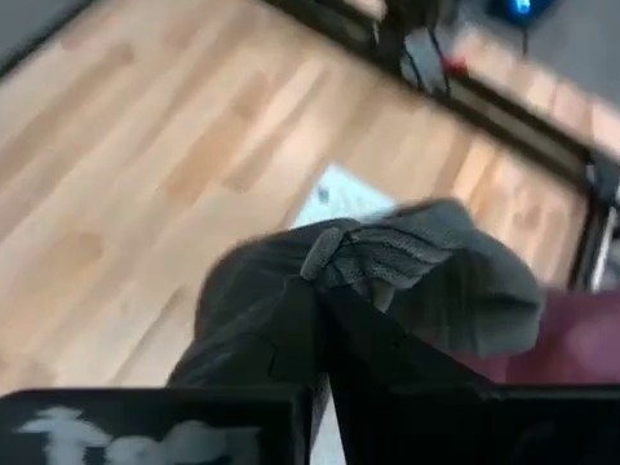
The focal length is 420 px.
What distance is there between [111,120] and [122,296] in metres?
0.215

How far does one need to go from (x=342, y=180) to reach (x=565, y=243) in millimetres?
394

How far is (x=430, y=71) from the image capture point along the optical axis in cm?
59.1

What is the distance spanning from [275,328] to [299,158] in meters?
0.467

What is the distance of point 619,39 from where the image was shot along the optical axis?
2.202m

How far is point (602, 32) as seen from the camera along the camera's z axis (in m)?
2.194

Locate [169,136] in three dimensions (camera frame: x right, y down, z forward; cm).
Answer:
(-17.0, -11.7, 49.9)

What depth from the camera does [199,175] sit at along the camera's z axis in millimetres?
491

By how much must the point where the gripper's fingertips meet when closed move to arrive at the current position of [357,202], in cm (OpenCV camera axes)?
(3.4, -4.3, 23.9)

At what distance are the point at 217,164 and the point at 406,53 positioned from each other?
30.5cm

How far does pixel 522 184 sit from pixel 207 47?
0.474 metres

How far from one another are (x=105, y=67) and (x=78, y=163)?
0.138 m

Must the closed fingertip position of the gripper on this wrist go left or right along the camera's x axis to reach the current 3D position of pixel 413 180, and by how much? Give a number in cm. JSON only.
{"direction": "right", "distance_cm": 13.1}

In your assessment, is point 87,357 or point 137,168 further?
point 137,168

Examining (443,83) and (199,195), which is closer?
(199,195)

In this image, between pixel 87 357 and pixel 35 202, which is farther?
pixel 35 202

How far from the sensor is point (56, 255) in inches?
16.62

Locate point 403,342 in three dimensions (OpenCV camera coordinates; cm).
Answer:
(1.6, 1.9, 7.2)

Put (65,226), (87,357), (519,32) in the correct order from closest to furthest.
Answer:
(87,357)
(65,226)
(519,32)

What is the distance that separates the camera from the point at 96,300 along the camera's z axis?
1.368 feet

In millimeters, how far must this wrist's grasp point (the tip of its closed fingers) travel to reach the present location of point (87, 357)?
378

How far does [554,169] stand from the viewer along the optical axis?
0.612 metres

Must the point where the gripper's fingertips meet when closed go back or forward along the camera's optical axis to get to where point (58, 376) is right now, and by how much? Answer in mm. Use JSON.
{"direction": "forward", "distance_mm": 276}

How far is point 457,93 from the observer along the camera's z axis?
61.0 cm

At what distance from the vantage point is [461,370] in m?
0.065

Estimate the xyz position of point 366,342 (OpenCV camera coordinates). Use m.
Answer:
(0.010, 0.019, 0.073)

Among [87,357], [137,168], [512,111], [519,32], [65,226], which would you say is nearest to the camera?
[87,357]
